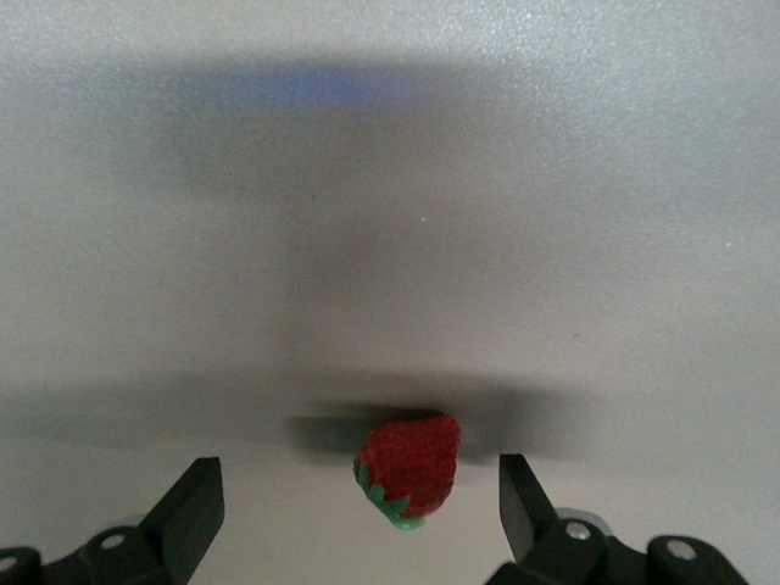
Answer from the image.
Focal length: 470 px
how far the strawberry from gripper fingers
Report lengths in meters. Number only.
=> 0.028
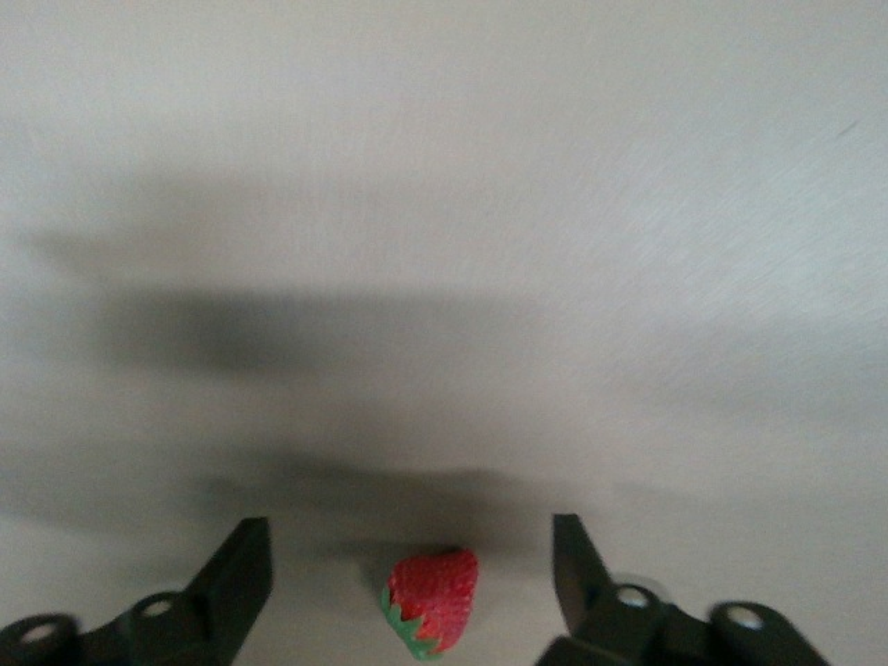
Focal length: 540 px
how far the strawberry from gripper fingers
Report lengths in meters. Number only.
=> 0.027
